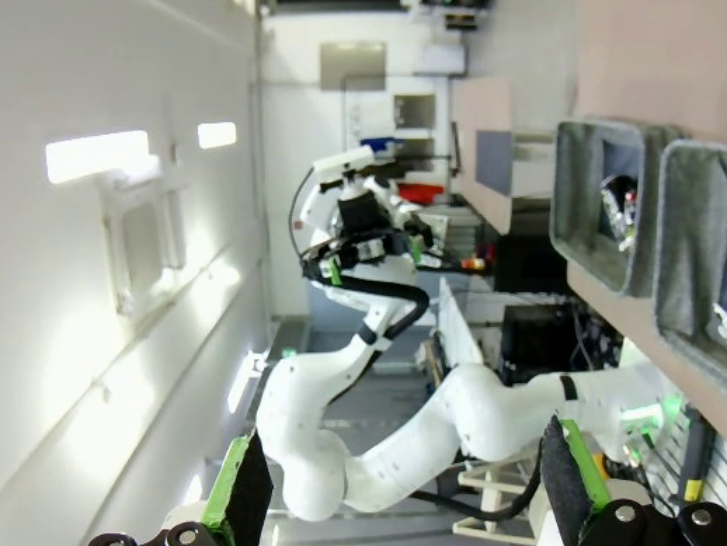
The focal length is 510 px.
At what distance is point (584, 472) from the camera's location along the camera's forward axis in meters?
0.101

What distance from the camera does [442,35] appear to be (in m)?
5.888

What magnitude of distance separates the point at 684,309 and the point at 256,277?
5677mm

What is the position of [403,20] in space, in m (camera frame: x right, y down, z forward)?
(0.479, -3.160, 5.913)

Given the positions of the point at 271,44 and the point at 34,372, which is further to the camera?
the point at 271,44

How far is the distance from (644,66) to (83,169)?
2503mm

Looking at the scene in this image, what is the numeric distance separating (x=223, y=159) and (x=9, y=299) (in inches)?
130.68

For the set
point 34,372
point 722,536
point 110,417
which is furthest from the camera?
point 110,417

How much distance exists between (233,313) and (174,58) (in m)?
2.482

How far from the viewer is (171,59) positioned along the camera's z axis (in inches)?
135.90

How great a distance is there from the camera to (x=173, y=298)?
11.046 feet

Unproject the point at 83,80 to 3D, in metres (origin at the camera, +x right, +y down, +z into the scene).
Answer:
(-1.454, -1.020, 2.288)

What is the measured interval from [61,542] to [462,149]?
2.726 m

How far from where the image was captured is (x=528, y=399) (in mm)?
821

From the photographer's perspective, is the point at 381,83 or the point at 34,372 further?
the point at 381,83

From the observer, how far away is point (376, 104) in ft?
20.210

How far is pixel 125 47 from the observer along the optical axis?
272.2 centimetres

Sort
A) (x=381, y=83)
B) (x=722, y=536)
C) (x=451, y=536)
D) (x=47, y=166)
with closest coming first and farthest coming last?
(x=722, y=536), (x=47, y=166), (x=451, y=536), (x=381, y=83)

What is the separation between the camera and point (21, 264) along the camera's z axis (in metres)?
1.820

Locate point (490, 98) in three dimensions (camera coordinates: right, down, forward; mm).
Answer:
(524, -732, 2033)

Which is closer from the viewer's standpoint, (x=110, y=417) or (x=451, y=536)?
(x=110, y=417)

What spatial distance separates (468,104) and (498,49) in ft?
7.743

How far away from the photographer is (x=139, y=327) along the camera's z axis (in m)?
2.902
